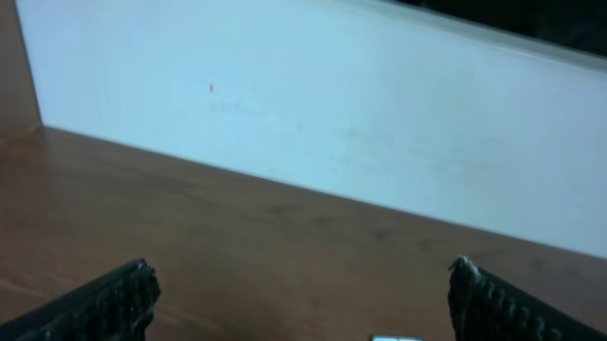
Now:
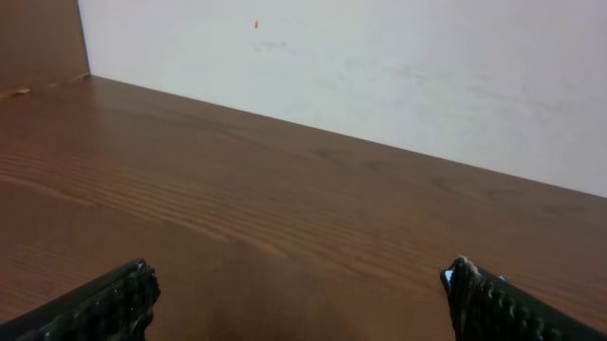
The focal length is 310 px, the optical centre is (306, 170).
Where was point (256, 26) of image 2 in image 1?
[211, 89]
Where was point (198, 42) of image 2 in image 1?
[156, 100]
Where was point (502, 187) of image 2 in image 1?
[437, 235]
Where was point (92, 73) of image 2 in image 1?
[45, 124]
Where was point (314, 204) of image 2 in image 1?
[263, 272]
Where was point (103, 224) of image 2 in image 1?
hidden
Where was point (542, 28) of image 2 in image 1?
[465, 102]
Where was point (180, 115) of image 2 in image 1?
[138, 173]
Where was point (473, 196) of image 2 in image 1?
[411, 249]
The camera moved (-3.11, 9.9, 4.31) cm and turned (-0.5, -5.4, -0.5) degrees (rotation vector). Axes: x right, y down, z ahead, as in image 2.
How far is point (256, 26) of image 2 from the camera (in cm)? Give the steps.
Match in image 1: (211, 89)
Lens distortion: small
Corrected for the turn = (211, 89) rotated by (0.5, 5.4, 0.5) degrees = (243, 87)
Disparity in y = 87 - 26 = 61 px
Pixels from centre = 87 - 170 = -83 px
Depth = (focal length · move down - pixels from centre · move ahead) / disparity = (310 · 9.9 - (-83) · 4.31) / 61 = (3069 - (-357.73)) / 61 = 3426.73 / 61 = 56.2 cm
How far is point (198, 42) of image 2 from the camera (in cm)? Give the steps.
Match in image 1: (156, 100)
Lens distortion: small
Corrected for the turn = (156, 100) rotated by (0.5, 5.4, 0.5) degrees = (191, 99)
Disparity in y = 99 - 42 = 57 px
Pixels from centre = 99 - 170 = -71 px
Depth = (focal length · move down - pixels from centre · move ahead) / disparity = (310 · 9.9 - (-71) · 4.31) / 57 = (3069 - (-306.01)) / 57 = 3375.01 / 57 = 59.2 cm
